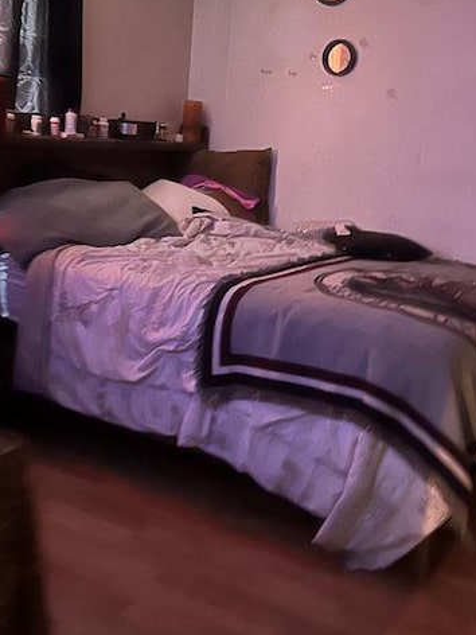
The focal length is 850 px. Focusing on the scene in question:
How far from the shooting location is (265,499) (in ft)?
9.66

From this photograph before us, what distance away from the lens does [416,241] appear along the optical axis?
3.98 metres

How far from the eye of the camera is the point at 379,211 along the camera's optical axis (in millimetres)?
4074

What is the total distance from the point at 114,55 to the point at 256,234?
1181 mm

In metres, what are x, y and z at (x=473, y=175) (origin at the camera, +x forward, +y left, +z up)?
(3.80, -1.07, 0.64)

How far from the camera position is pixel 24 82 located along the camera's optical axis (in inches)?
143

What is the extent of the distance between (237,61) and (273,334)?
223 centimetres

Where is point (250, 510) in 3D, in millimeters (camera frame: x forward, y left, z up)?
(2885, -43, -648)

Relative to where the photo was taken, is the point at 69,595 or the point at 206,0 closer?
the point at 69,595

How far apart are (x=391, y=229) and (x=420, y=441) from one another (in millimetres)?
1842

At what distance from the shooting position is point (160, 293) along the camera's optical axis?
2895 millimetres

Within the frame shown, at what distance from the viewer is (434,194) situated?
12.8 ft

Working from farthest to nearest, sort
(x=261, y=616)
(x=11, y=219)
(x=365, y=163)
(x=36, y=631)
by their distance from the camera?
1. (x=365, y=163)
2. (x=11, y=219)
3. (x=261, y=616)
4. (x=36, y=631)

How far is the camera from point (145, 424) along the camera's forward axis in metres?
3.00

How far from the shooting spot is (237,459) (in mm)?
2795

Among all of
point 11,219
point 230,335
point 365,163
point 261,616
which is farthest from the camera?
point 365,163

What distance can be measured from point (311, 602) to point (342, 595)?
10cm

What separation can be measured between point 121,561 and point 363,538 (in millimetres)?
712

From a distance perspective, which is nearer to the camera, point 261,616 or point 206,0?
point 261,616

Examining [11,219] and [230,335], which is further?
[11,219]

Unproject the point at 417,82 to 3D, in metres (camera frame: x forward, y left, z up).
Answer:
(3.88, -0.83, 1.08)

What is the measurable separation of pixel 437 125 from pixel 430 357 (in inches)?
70.2

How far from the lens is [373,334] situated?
8.27 feet
